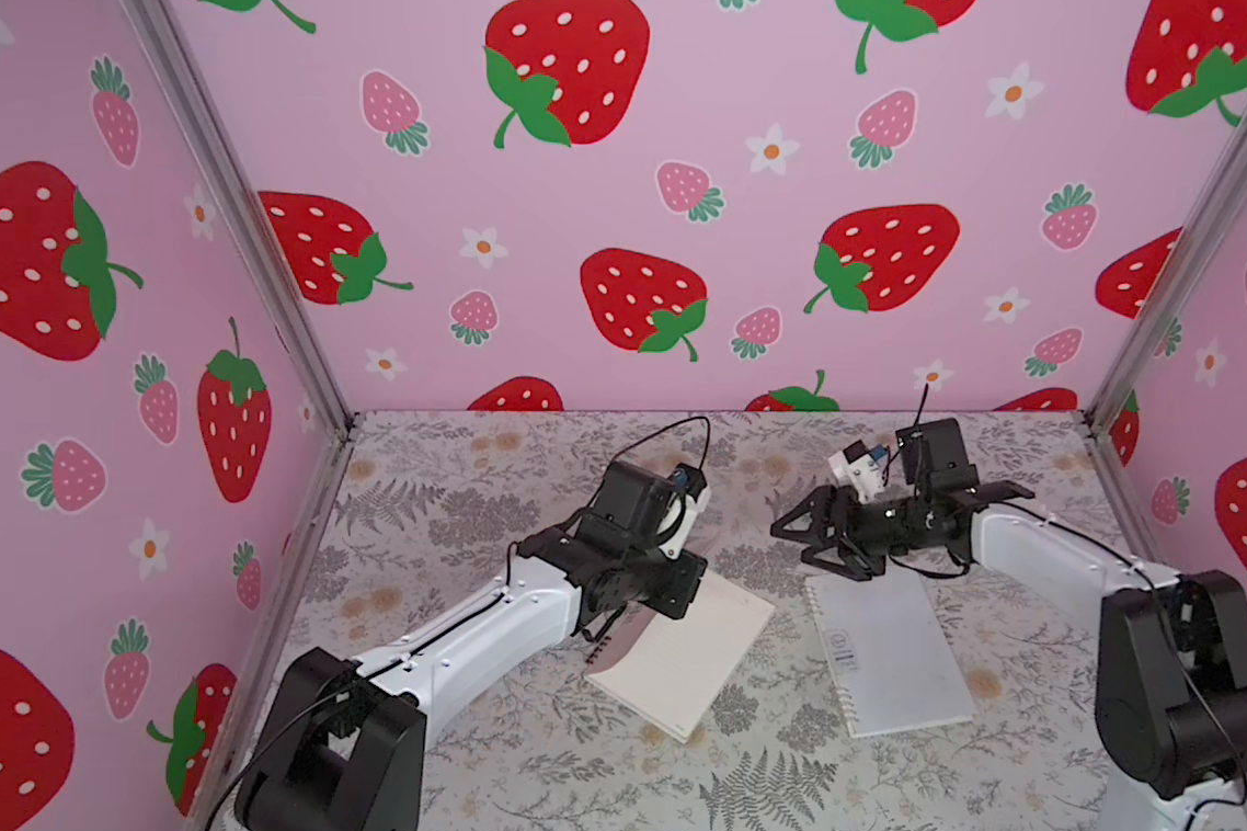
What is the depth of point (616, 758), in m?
0.900
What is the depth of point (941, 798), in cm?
87.1
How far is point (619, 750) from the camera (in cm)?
90.4
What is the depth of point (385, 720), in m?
0.456
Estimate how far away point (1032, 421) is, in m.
1.235
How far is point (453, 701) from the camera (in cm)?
51.4
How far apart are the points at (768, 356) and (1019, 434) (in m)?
0.402
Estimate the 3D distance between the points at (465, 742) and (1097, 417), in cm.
104.2
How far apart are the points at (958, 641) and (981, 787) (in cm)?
17.9
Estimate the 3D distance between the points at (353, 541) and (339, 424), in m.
0.249
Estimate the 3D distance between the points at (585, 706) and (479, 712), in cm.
12.3
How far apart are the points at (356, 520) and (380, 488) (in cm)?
6.0
